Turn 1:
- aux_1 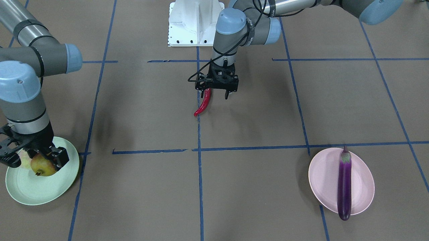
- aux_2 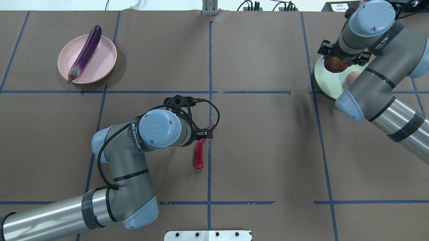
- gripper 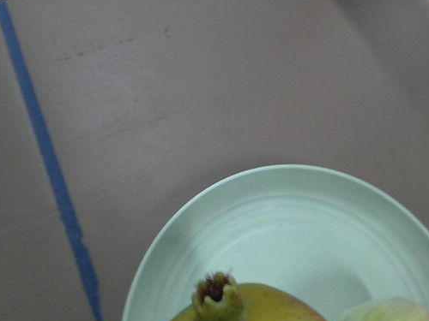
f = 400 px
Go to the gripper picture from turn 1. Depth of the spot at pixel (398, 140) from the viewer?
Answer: 33.1 centimeters.
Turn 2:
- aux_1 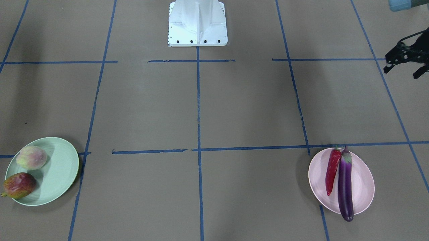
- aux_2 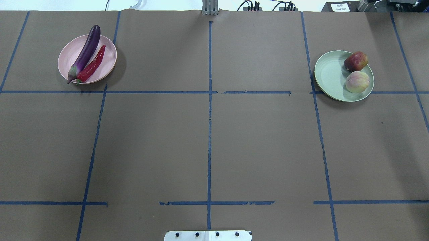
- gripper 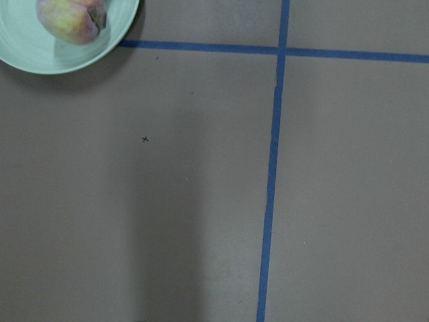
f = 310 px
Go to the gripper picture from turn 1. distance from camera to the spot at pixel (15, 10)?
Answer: 33.5 centimeters.
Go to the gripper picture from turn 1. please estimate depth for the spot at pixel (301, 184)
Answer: 28.3 centimeters.
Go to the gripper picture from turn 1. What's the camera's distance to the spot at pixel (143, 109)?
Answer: 31.4 centimeters.
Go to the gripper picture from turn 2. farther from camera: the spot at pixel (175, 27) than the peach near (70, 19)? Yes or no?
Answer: Yes.
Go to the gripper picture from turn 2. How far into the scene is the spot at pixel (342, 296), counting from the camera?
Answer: 38.5 centimeters.
